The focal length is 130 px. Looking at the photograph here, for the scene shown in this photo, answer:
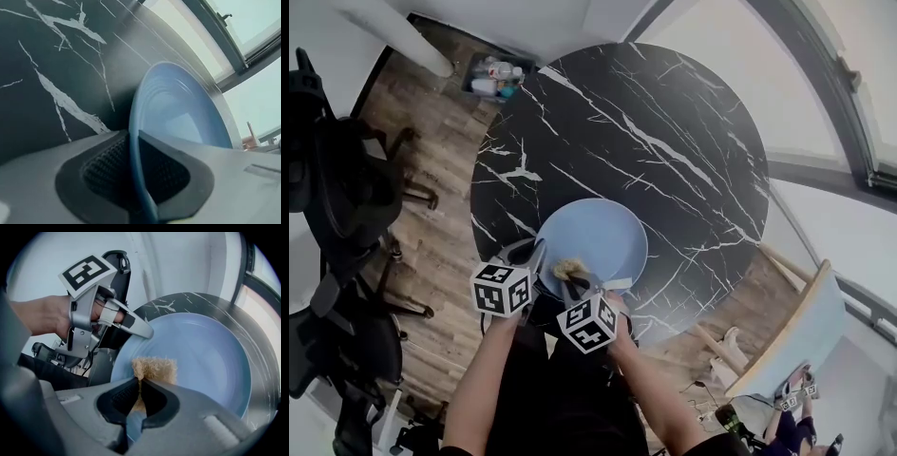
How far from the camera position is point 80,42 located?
12.2 cm

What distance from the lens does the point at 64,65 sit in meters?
0.101

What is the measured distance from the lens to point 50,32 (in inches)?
3.76

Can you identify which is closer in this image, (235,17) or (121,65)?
(121,65)

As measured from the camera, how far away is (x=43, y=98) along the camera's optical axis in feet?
0.270

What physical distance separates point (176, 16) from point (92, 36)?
75.3 cm

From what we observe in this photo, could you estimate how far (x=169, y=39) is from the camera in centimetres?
37.0

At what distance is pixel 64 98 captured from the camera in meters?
0.095

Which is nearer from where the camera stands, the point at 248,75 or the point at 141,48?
the point at 141,48

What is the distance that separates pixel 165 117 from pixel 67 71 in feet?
0.419

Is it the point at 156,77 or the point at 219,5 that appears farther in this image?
the point at 219,5

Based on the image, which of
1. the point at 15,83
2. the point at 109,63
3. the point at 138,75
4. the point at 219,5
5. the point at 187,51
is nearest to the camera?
the point at 15,83

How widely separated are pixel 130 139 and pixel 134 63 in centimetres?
11.8

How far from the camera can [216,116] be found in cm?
23.9

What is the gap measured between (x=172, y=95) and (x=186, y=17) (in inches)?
29.07

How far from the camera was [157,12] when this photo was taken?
0.622 m

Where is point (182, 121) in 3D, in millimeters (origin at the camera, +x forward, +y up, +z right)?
(195, -16, 62)

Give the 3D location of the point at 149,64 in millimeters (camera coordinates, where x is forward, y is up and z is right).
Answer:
(210, 82, 16)

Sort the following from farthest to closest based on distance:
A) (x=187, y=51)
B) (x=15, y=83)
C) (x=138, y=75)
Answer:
(x=187, y=51)
(x=138, y=75)
(x=15, y=83)

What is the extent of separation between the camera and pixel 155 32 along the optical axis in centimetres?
30.7

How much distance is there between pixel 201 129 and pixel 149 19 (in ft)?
1.150

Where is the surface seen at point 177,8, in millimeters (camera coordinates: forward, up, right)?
(583, 605, 247)

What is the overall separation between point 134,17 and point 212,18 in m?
0.627
